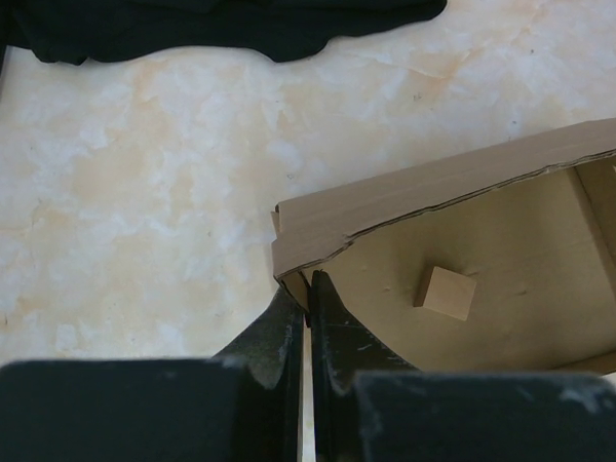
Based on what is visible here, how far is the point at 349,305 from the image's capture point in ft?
0.889

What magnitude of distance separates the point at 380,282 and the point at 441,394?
24.4cm

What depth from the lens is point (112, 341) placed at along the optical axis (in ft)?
0.894

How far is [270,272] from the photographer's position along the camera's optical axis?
10.97 inches

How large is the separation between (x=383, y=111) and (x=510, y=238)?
0.115 metres

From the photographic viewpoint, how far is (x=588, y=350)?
0.265m

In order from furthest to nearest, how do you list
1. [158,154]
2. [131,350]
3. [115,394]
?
1. [158,154]
2. [131,350]
3. [115,394]

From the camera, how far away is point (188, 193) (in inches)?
11.32

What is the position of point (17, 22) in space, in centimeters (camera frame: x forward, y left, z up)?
(29.2, 19.4, 14.0)

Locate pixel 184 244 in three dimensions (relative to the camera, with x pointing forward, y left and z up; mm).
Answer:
(282, 79, -9)

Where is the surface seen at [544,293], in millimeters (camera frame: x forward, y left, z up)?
(271, -145, -38)

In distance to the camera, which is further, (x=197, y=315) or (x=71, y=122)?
(x=71, y=122)

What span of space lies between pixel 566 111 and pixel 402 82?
11.0 centimetres

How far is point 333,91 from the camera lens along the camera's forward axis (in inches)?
11.72

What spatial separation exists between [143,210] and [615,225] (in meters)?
0.295

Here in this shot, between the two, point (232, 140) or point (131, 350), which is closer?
point (131, 350)

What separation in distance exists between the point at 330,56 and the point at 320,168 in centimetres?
8.0

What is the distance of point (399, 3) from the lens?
29.2 centimetres

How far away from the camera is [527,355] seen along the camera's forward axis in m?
0.265

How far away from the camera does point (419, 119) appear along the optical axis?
0.293 m

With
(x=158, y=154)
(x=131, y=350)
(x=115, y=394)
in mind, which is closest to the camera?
(x=115, y=394)

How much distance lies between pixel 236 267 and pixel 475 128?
0.592ft

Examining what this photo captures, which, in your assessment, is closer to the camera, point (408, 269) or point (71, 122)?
point (408, 269)
